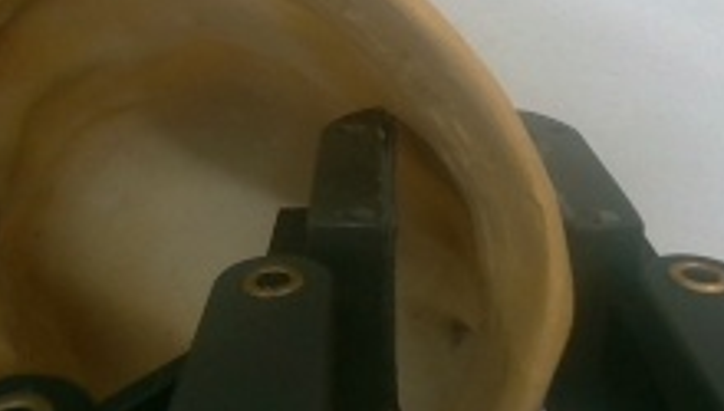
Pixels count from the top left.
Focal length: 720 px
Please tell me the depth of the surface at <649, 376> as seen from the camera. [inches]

2.7

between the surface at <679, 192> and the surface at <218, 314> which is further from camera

surface at <679, 192>

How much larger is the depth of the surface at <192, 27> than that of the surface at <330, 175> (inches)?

0.9

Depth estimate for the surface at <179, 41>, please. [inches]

4.5

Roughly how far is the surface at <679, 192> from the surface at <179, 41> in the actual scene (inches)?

3.9

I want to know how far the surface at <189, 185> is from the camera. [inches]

5.1

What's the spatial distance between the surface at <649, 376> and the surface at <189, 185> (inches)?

3.4

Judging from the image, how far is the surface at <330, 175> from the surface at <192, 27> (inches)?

1.6

